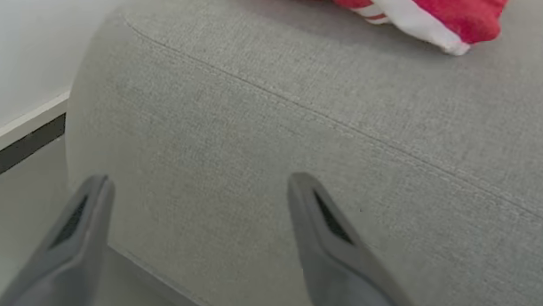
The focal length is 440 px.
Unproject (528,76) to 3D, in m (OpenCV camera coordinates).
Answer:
(0.179, -0.054, 0.338)

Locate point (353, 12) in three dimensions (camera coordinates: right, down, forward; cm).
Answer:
(6.3, -11.1, 35.9)

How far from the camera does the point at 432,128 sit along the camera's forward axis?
295 millimetres

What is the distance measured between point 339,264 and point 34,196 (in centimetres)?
58.8

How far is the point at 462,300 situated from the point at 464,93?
132 mm

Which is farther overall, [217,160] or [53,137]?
[53,137]

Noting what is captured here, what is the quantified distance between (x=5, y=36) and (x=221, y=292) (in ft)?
1.330

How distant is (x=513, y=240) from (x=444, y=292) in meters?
0.049

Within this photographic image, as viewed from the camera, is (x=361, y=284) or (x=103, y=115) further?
(x=103, y=115)

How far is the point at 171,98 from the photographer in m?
0.312

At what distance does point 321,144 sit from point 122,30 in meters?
0.181

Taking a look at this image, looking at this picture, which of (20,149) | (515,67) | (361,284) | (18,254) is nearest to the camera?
(361,284)

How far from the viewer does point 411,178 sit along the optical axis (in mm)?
284

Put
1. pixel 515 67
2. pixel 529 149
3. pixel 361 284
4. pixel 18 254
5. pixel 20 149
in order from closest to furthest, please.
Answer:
1. pixel 361 284
2. pixel 529 149
3. pixel 515 67
4. pixel 18 254
5. pixel 20 149

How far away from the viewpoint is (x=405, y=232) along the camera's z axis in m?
0.283

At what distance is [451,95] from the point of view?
311 mm

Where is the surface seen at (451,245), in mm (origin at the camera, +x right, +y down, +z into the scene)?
(105, 55, 279)

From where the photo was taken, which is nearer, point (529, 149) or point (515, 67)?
point (529, 149)

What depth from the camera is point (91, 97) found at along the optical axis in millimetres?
342

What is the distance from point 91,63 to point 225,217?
0.169 meters

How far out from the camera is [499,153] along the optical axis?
11.44 inches

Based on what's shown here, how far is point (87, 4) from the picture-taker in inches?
23.54

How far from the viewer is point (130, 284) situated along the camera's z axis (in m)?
0.507
